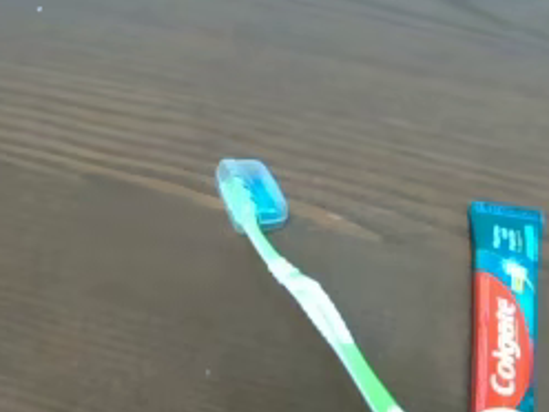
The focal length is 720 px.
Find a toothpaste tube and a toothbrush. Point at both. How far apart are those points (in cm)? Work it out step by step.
Toothpaste tube: pixel (505, 227), depth ≈ 31.8 cm
Toothbrush: pixel (251, 191), depth ≈ 31.8 cm
Gap across the image ≈ 11.3 cm
Depth gap = 31.8 - 31.8 = 0.0 cm
Straight-line distance = √(gap across the image² + depth gap²) = √(11.3² + 0.0²) = 11.3 cm
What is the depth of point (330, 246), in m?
0.316
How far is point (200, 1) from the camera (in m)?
0.454
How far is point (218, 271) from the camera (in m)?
0.300
